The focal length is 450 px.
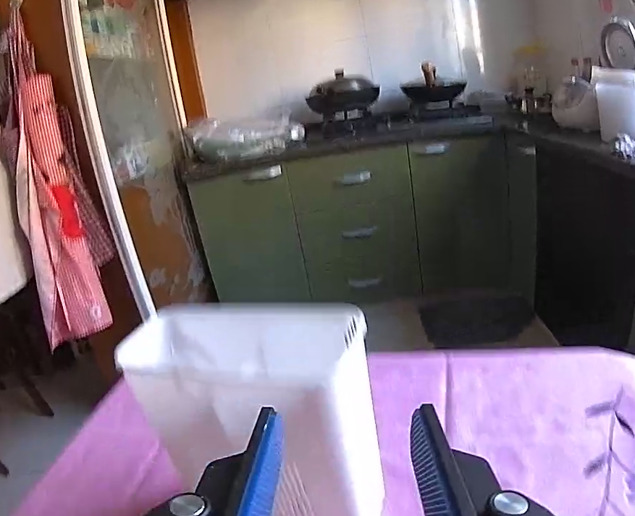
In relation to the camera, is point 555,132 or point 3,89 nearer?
point 3,89

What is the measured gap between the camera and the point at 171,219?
63.02 inches

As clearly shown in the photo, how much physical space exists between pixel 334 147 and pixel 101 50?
917mm

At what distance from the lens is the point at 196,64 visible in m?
2.038

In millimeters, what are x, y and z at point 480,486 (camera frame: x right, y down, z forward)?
(33, 45, 77)

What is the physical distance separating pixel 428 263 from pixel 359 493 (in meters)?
1.673

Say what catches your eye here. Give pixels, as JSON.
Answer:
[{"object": "holder", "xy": [258, 402]}]

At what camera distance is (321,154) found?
66.08 inches

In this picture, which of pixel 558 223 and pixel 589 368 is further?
pixel 558 223

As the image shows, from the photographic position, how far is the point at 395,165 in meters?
1.687

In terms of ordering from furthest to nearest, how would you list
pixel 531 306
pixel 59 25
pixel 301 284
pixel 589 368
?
pixel 301 284 > pixel 531 306 > pixel 59 25 > pixel 589 368

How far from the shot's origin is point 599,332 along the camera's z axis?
3.613 ft

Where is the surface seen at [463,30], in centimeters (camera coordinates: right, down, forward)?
(71.2, -117.5, 196.9)

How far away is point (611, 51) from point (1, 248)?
6.813 ft

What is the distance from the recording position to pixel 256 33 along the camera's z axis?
78.19 inches

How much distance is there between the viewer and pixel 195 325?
28.1 centimetres

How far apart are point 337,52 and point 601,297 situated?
5.286 ft

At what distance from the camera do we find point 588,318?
1170 millimetres
